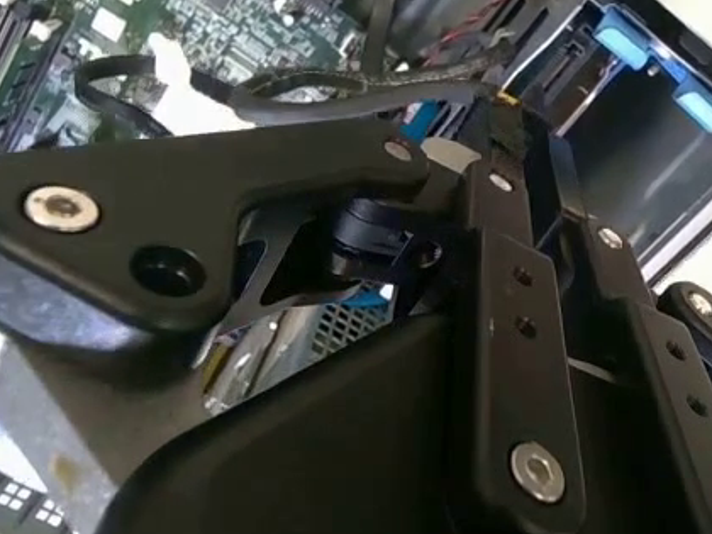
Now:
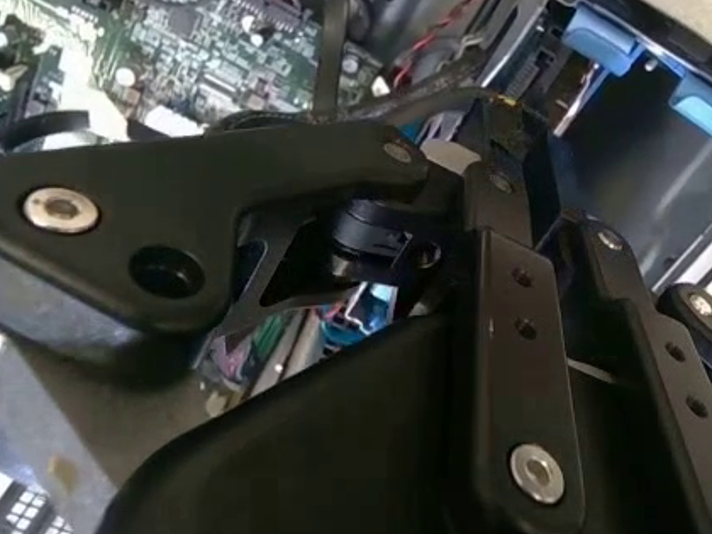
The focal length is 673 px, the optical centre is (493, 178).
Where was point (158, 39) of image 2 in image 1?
[192, 10]
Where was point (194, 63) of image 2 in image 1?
[222, 36]
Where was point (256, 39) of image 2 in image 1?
[287, 19]
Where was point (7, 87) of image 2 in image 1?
[43, 37]
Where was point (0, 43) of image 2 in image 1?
out of view
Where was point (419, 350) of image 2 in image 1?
on the gripper
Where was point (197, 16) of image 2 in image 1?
out of view
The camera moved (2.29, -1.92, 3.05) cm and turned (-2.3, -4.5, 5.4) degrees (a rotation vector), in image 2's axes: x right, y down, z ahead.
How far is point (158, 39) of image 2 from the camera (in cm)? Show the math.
Match in image 1: (192, 10)
Lens distortion: small
Without the rotation = (192, 10) rotated by (2.3, 4.5, -5.4) degrees = (236, 13)
Parallax in x = 236 - 158 = 78 px
Pixels from centre = 236 - 493 = -257 px
Depth = (focal length * move right - pixels from centre * move ahead) / parallax = (673 * 2.29 - (-257) * 3.05) / 78 = (1541.17 - (-783.85)) / 78 = 2325.02 / 78 = 29.8 cm
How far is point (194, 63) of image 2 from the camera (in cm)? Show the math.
Match in image 1: (222, 36)
Lens distortion: small
Without the rotation = (222, 36) rotated by (2.3, 4.5, -5.4) degrees = (267, 35)
Parallax in x = 267 - 194 = 73 px
Pixels from centre = 267 - 493 = -226 px
Depth = (focal length * move right - pixels from centre * move ahead) / parallax = (673 * 2.29 - (-226) * 3.05) / 73 = (1541.17 - (-689.3)) / 73 = 2230.47 / 73 = 30.6 cm
